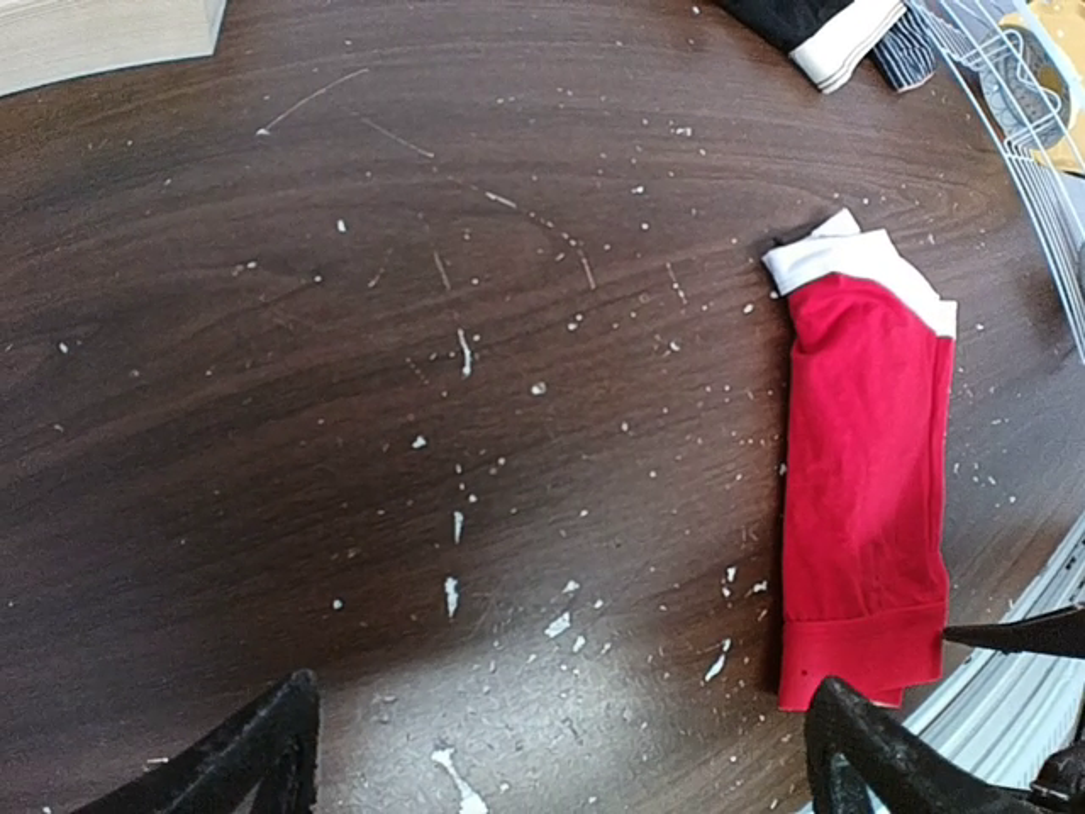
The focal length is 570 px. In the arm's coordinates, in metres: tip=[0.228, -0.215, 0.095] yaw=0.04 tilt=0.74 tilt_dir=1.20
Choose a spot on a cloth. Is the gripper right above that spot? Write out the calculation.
Cloth: at (872, 355)
Where the gripper would land: (474, 643)
Offset right in the image: about 0.159 m
Offset up in the image: about 0.108 m
Image right, in the arm's axes = (cos(yaw), sin(yaw)) = (cos(0.04), sin(0.04)) = (0.999, 0.040)
Image up, in the arm's axes = (-sin(yaw), cos(yaw)) = (-0.040, 0.999)
Move = offset right * image right + offset up * image up = 0.159 * (0.999, 0.040) + 0.108 * (-0.040, 0.999) = (0.155, 0.114) m
New position = tip + move = (0.228, -0.215) + (0.155, 0.114) = (0.383, -0.101) m
Distance to move = sqrt(0.155^2 + 0.114^2) = 0.192 m
Lined up (within 0.02 m)? 0.192 >= 0.02, so no
